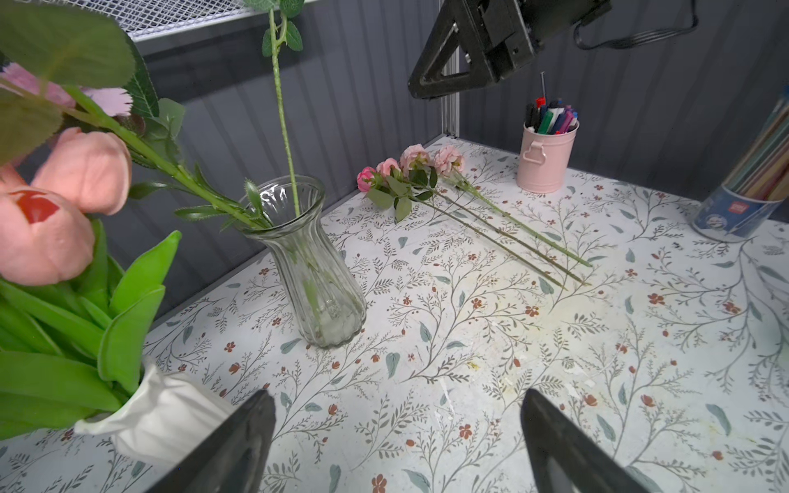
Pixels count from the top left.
Q1. A curtain drawn across the picture starting from the right side would cover which first, the small pink bloom seen at (86,170) or the green stem seen at (272,24)?
A: the green stem
B: the small pink bloom
A1. A

Q2. Suppose a depth sensor read the small pink bloom seen at (86,170) as exactly as far away as the white vase seen at (174,411), and the reading for the white vase seen at (174,411) was accurate. Was the reading for the small pink bloom seen at (86,170) too high or too low?
A: too high
B: too low
A2. A

Q3. If this photo were rotated 180 degrees, would the small pink bloom seen at (86,170) end up to the left or right of the green stem seen at (272,24)?
A: left
B: right
A3. B

Q4. Is it false that the white vase seen at (174,411) sits left of the photo's centre?
A: no
B: yes
A4. A

Q5. For a grab at the centre of this view, which way would the grab be too far relative to the white vase seen at (174,411), right or left?
A: right
B: left
A5. A

